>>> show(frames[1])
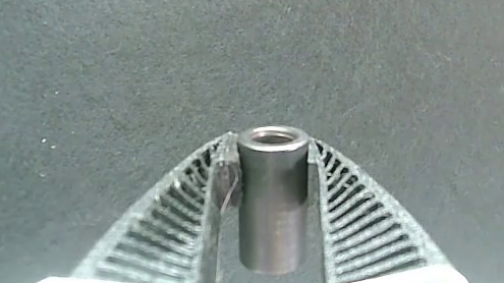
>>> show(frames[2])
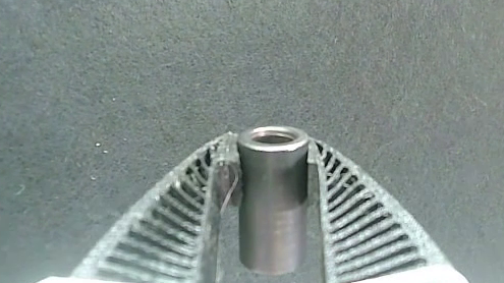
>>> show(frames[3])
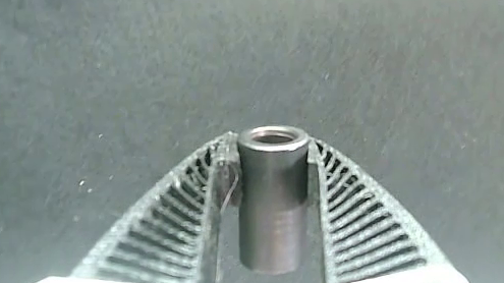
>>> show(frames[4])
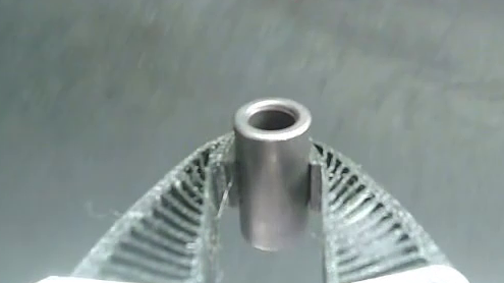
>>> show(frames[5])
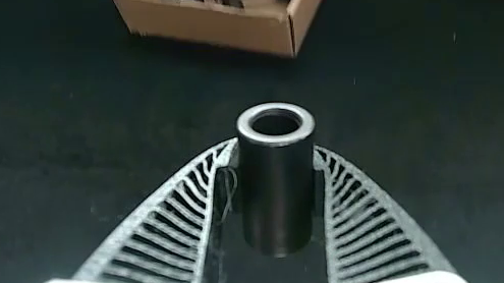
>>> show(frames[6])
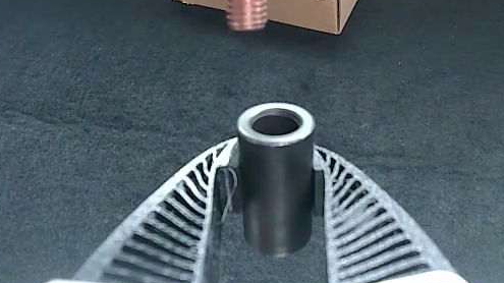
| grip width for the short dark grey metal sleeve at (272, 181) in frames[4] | 2.0 cm |
